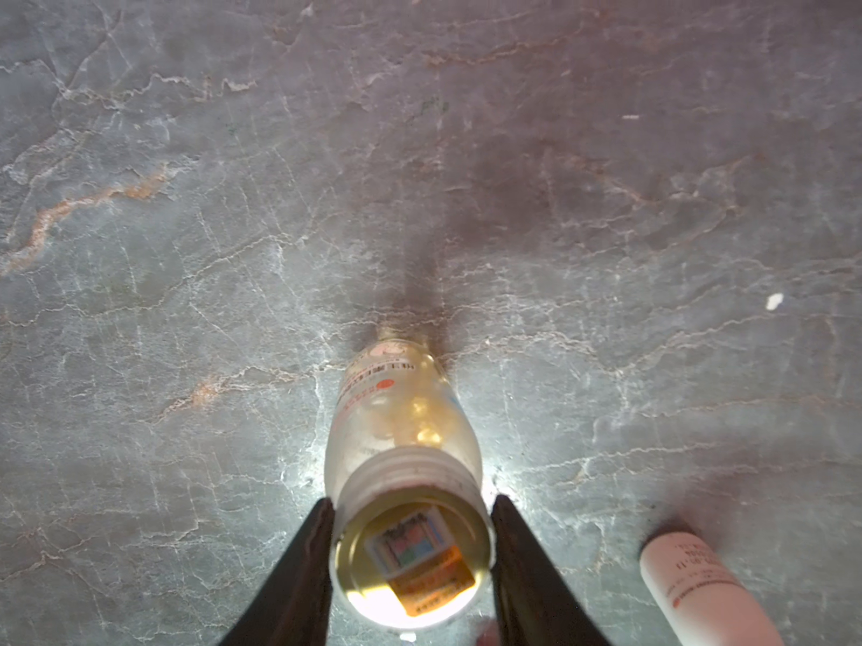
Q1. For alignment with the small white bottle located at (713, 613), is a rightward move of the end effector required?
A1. yes

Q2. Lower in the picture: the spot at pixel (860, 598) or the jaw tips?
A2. the spot at pixel (860, 598)

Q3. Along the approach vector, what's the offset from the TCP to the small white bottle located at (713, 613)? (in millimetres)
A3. 16 millimetres

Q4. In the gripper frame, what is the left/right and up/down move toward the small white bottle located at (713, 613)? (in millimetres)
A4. 124 millimetres right, then 78 millimetres down

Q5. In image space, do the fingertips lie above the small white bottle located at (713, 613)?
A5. yes

